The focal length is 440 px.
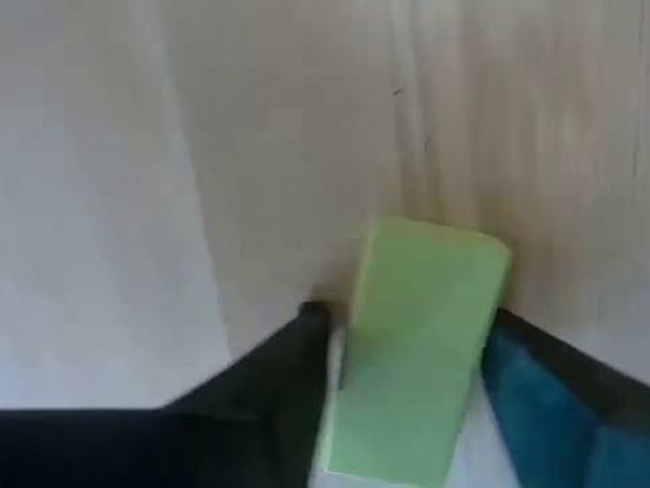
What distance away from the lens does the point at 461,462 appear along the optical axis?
0.319ft

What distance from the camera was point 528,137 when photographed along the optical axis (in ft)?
0.249

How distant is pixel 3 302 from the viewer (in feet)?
0.292

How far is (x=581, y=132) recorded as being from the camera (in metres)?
0.075

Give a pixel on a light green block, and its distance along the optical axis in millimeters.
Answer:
(415, 346), 81 millimeters

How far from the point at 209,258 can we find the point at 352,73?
0.043 metres

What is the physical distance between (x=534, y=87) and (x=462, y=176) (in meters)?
0.020

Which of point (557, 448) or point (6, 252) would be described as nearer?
point (557, 448)

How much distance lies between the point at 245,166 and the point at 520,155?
1.97 inches

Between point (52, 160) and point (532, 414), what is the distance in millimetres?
98

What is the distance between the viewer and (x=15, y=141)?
0.084m

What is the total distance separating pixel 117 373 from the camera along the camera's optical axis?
0.295 feet

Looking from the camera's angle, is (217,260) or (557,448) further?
(217,260)

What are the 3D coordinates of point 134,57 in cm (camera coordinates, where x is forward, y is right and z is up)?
(7.8, -3.2, 3.2)

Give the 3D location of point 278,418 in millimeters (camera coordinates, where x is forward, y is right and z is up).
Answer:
(62, -6, -24)

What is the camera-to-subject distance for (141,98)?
0.262 ft

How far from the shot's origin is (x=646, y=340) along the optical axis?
85 millimetres
